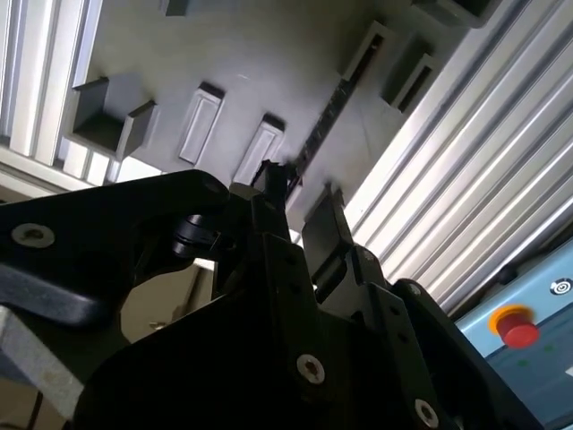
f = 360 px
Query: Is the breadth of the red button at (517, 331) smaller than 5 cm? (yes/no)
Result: yes
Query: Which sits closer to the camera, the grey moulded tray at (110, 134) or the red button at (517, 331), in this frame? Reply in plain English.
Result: The grey moulded tray is closer.
